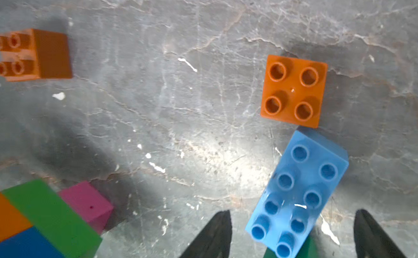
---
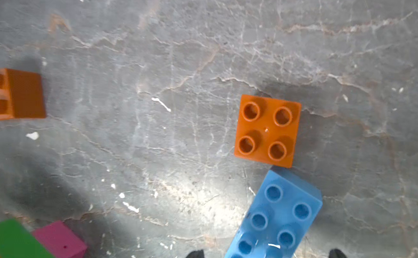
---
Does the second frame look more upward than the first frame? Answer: yes
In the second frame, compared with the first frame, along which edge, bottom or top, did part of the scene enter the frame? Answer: top
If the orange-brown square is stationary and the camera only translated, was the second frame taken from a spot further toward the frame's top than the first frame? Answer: yes
